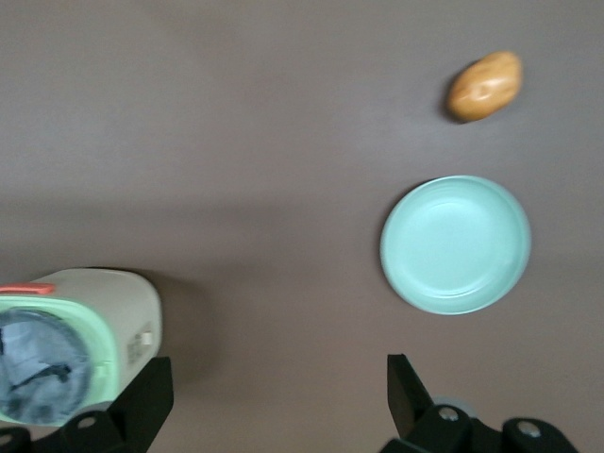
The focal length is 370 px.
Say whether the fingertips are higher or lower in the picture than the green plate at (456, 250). lower
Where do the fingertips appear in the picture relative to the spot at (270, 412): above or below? above
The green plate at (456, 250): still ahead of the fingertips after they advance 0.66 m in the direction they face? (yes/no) no
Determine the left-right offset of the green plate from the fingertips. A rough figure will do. 0.22 m to the right
